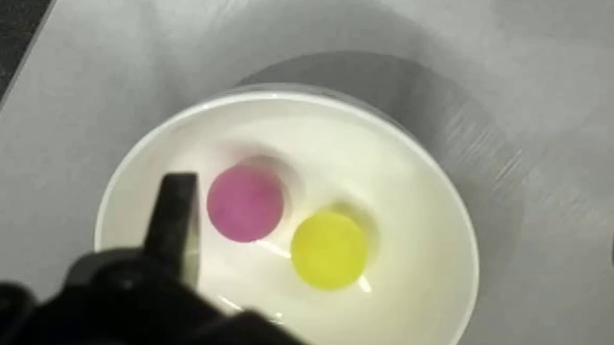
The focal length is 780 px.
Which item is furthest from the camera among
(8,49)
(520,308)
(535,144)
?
(8,49)

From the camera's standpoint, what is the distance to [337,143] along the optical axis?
15.46 inches

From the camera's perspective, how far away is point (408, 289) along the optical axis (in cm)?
40.6

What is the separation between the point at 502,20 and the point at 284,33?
4.19 inches

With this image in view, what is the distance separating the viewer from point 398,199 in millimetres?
399

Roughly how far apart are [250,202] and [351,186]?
0.05 m

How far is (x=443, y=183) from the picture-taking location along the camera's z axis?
0.34m

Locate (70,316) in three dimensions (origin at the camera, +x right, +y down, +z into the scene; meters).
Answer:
(-0.035, 0.021, 0.114)

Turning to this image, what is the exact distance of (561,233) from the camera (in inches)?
16.90

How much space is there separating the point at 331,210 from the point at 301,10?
0.11 m

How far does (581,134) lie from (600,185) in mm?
31

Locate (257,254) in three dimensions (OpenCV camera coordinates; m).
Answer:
(-0.027, 0.044, 0.428)

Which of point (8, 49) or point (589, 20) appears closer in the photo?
point (589, 20)

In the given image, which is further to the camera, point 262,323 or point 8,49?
point 8,49

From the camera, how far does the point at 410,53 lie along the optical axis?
389 mm

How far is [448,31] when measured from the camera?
383mm

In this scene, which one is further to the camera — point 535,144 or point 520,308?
point 520,308

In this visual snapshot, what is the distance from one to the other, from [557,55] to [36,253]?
1.035ft

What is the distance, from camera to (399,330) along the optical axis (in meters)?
0.40

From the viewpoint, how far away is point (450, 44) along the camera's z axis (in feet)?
1.26

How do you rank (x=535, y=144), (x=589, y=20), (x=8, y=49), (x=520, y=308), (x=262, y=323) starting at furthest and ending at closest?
(x=8, y=49)
(x=520, y=308)
(x=535, y=144)
(x=589, y=20)
(x=262, y=323)

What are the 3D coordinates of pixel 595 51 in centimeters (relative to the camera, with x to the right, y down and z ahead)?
(13.9, -5.9, 38.2)

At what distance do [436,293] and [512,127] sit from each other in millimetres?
93
